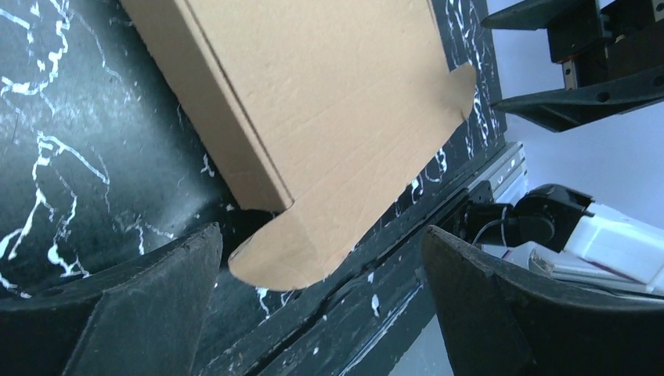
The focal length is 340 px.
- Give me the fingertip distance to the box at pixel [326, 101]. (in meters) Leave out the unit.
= 0.121
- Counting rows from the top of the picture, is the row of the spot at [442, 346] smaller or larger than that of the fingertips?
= larger
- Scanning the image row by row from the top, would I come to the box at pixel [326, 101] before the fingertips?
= yes
